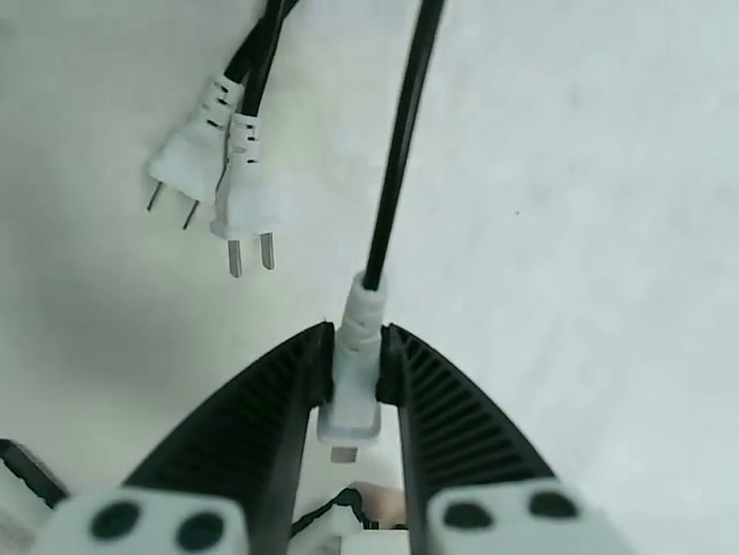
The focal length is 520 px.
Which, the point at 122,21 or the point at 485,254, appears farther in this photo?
the point at 485,254

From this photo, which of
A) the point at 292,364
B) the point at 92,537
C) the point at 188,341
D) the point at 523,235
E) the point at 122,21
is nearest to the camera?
the point at 92,537

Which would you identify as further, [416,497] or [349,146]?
[349,146]

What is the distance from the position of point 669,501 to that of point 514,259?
0.543 ft

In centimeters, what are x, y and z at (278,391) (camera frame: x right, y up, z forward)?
(-1.7, -2.4, 10.7)

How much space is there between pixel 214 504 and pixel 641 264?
0.167 meters

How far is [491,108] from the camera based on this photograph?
0.160 m

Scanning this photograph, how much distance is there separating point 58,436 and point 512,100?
9.54 inches

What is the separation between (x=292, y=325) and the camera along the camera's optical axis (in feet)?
0.678

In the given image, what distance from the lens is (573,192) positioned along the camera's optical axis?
0.567 feet

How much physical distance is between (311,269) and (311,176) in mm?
36

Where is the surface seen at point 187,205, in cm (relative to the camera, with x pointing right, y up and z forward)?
(-6.1, 2.3, 18.2)

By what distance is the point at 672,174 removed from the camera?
168 mm

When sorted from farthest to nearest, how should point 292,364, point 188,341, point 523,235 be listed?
point 188,341 > point 523,235 > point 292,364

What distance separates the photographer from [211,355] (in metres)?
0.216

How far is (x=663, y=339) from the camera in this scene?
203 millimetres

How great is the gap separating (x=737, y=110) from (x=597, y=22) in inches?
2.07

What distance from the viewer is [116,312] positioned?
0.673 feet

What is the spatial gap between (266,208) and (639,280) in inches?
5.30

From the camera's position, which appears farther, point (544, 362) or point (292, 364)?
point (544, 362)

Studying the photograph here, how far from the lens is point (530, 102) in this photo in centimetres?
15.9

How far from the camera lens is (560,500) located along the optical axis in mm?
77

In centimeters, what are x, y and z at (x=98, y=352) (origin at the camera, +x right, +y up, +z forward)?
(-10.8, -3.3, 21.7)
